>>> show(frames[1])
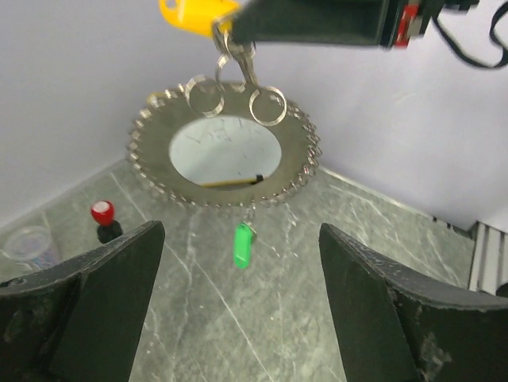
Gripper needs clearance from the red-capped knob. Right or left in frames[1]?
right

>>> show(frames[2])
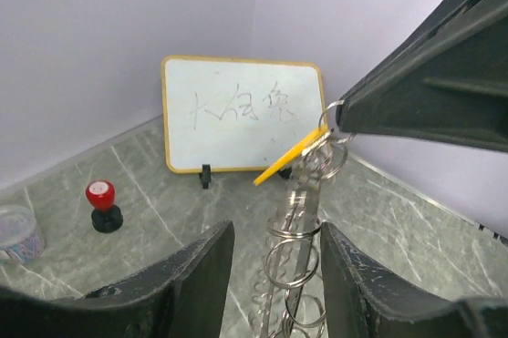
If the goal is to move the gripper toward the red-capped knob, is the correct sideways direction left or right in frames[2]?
left

